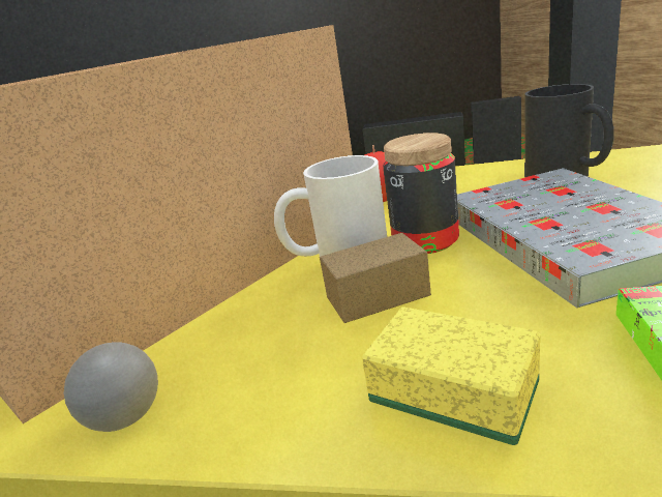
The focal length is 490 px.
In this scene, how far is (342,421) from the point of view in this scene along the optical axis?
302mm

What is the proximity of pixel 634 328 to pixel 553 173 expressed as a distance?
0.909 ft

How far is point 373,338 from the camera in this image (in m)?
0.375

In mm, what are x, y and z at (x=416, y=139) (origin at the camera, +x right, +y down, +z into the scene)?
(83, -107, 475)

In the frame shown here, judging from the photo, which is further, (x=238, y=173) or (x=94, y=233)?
(x=238, y=173)

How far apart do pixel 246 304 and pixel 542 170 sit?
39.6cm

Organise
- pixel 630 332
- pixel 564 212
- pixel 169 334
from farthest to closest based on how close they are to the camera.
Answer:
1. pixel 564 212
2. pixel 169 334
3. pixel 630 332

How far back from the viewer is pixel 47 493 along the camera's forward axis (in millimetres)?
308

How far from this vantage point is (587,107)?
0.551 metres

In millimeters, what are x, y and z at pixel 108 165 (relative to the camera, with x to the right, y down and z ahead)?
(-167, -62, 364)

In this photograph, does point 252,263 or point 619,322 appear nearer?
point 619,322

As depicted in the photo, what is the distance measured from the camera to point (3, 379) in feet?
1.103

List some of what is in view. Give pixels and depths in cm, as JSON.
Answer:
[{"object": "box", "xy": [375, 276], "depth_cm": 39.1}, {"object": "book", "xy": [570, 233], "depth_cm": 41.7}, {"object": "mug", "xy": [337, 205], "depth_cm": 43.0}, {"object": "sponge", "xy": [455, 372], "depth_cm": 27.1}]

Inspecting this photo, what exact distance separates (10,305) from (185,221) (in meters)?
0.143

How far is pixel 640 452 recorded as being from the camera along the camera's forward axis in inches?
9.80

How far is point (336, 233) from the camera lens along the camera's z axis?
44.3cm

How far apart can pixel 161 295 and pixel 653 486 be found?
35.9cm

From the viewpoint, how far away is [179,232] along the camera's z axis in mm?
419
